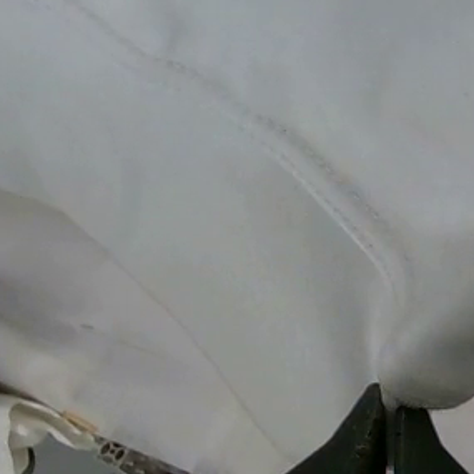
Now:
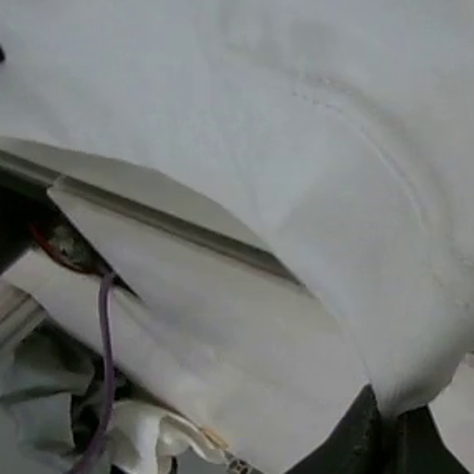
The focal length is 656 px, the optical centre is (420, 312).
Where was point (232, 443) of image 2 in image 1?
[101, 425]
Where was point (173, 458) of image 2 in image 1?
[30, 449]
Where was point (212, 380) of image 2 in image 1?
[75, 359]
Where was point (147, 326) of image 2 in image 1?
out of view
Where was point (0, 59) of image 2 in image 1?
out of view
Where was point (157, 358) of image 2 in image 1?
out of view
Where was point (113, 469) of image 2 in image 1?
out of view
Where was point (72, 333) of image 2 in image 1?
out of view
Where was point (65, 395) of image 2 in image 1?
out of view
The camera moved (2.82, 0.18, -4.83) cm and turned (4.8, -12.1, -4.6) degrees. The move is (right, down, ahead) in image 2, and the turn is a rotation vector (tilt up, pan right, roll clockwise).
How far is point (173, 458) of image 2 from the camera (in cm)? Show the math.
Match in image 1: (30, 449)
Lens distortion: too large to triangulate
Depth by eye ≈ 93.4 cm
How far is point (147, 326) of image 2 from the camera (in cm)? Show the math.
Match in image 1: out of view, so can't triangulate
Depth by eye ≈ 55.9 cm
